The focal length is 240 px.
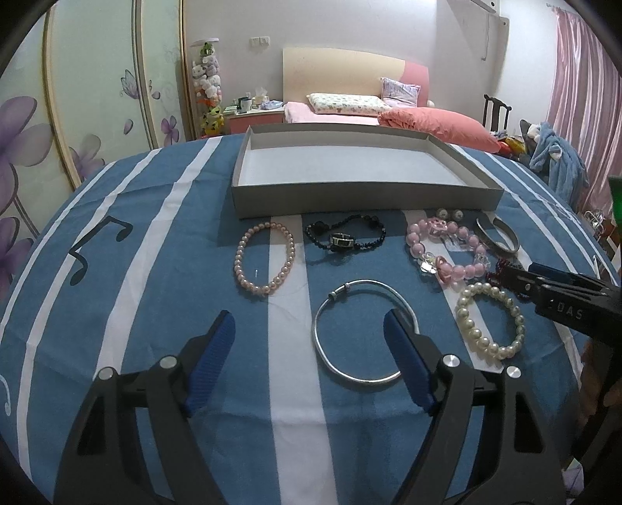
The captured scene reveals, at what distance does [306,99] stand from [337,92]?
11.69 inches

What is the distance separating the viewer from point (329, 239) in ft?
0.648

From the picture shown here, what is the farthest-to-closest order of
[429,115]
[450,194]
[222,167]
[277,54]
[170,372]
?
[277,54] > [429,115] > [222,167] > [450,194] > [170,372]

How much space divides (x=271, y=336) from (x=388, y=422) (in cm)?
8.6

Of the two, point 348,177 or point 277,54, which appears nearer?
point 348,177

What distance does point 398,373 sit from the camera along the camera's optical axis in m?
0.118

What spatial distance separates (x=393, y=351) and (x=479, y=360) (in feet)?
0.287

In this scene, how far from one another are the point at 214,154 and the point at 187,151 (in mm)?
69

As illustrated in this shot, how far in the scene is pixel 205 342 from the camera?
8.3 centimetres

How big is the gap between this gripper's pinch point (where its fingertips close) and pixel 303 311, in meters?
0.021

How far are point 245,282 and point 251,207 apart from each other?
0.250ft

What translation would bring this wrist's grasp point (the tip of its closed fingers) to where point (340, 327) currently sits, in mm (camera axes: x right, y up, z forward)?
(19, -12, 13)

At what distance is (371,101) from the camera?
5.595 feet

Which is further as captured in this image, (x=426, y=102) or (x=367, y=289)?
(x=426, y=102)

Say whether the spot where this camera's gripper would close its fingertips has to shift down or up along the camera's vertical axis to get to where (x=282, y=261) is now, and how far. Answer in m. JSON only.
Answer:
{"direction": "up", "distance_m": 0.029}

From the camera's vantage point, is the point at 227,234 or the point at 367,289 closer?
the point at 367,289

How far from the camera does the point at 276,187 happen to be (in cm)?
19.3

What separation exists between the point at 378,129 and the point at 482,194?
0.707ft

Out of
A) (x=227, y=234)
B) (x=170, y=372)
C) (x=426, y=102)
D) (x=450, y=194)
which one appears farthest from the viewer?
(x=426, y=102)

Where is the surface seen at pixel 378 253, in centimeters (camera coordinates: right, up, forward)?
(5.5, 0.0, 19.0)

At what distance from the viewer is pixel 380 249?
0.193 meters

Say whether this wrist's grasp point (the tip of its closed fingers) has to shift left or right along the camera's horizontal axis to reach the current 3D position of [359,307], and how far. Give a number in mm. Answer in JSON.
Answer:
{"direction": "right", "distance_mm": 33}

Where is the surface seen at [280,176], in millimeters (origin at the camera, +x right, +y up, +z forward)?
(-35, 91, 272)

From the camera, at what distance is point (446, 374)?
6.4 centimetres

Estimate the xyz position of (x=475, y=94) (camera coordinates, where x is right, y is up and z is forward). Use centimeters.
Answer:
(203.1, 195.2, 189.9)

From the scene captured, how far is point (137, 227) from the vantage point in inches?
8.11

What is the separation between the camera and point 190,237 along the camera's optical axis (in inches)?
7.76
